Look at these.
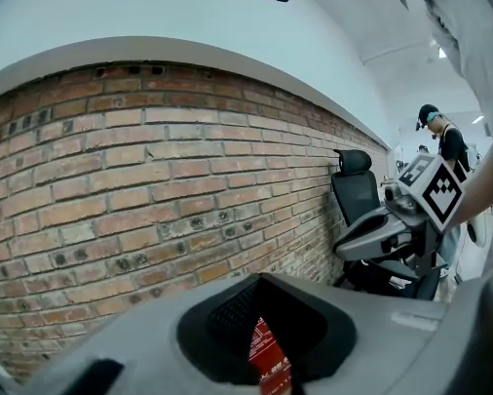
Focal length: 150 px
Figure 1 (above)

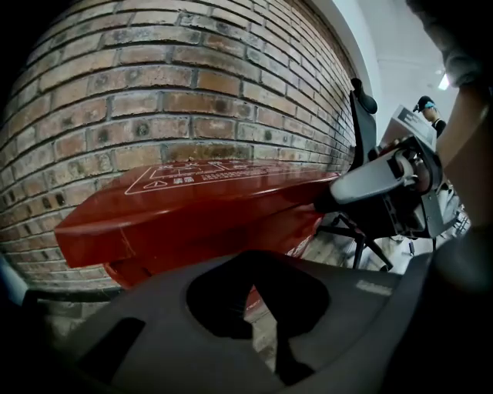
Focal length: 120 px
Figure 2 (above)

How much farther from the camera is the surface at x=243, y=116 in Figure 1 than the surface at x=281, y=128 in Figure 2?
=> 16.2 centimeters
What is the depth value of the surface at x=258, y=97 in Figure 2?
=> 28.2 centimeters
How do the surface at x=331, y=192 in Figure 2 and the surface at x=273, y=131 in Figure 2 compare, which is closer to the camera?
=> The surface at x=331, y=192 in Figure 2
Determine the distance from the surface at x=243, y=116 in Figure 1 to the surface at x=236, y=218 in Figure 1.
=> 39.5 centimeters
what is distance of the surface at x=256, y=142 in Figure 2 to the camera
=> 35.1 centimeters
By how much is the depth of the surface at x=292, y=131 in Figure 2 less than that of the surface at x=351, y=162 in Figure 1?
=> 32.3 centimeters
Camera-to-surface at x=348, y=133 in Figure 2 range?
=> 77.7 centimeters
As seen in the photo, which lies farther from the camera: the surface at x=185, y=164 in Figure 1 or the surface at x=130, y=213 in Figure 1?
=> The surface at x=185, y=164 in Figure 1
